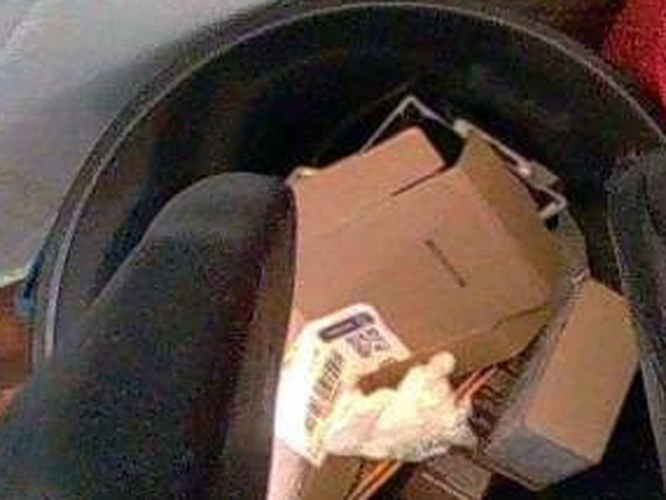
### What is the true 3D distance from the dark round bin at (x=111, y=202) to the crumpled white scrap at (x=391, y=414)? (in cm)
I get 17.5 centimeters.

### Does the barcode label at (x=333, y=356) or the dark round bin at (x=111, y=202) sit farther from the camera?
the barcode label

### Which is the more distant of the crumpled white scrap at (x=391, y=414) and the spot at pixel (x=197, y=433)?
That's the crumpled white scrap at (x=391, y=414).

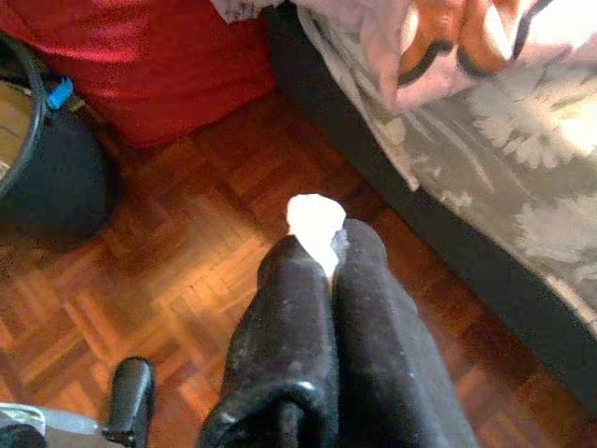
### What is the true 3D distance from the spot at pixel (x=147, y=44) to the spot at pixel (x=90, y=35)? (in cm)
I get 6.0 centimeters.

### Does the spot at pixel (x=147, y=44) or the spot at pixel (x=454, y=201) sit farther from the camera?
the spot at pixel (x=147, y=44)

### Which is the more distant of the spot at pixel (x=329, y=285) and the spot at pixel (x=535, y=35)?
That's the spot at pixel (x=535, y=35).

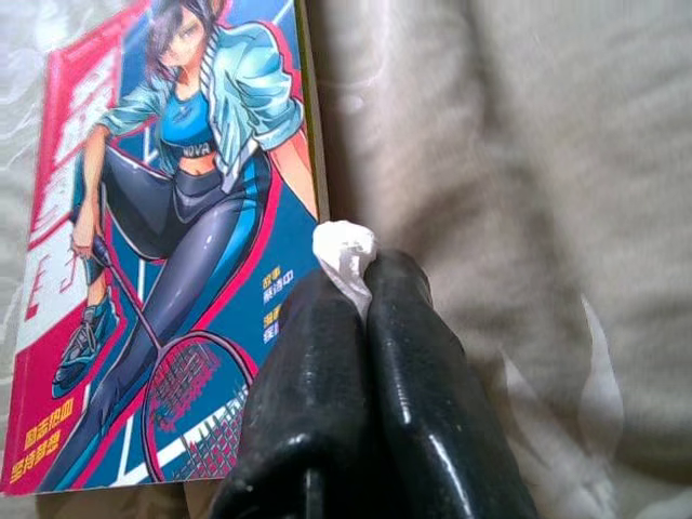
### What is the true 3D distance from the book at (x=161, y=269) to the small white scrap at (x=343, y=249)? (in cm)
I get 5.8 centimeters.

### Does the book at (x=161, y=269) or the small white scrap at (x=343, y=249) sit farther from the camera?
the book

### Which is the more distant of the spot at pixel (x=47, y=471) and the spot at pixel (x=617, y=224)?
That's the spot at pixel (x=47, y=471).

